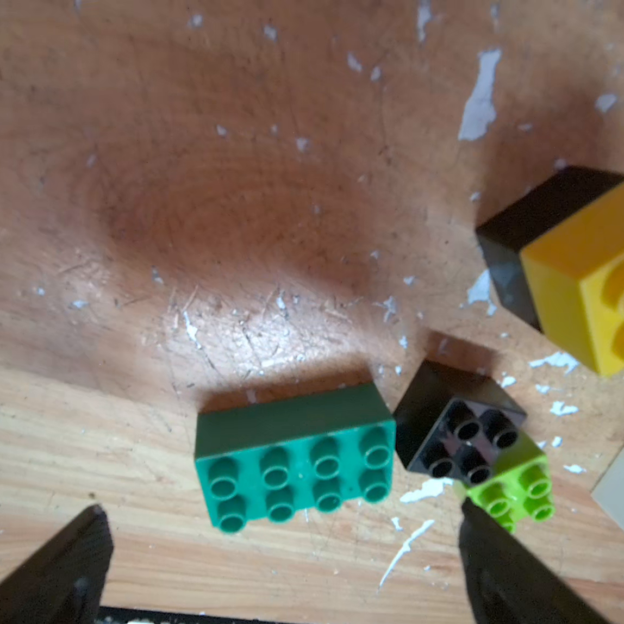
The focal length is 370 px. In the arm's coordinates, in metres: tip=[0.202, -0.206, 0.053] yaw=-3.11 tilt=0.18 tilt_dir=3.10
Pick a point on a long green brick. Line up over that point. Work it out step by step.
Long green brick: at (289, 456)
Where the gripper would land: (267, 455)
Gap right in the picture ≈ 0.008 m
Gap up in the picture ≈ -0.001 m
Picture right, in the arm's axes = (cos(yaw), sin(yaw)) = (cos(-3.11), sin(-3.11)) = (-1.000, -0.032)
Picture up, in the arm's axes = (-sin(yaw), cos(yaw)) = (0.032, -1.000)
Move = gap right × picture right + gap up × picture up = 0.008 × (-1.000, -0.032) + (-0.001) × (0.032, -1.000) = (-0.008, 0.001) m
Target = tip + move = (0.202, -0.206) + (-0.008, 0.001) = (0.194, -0.205) m
Length of the move = √((-0.008)² + 0.001²) = 0.008 m
Lined up to begin with (within 0.02 m)? 0.008 < 0.02, so yes
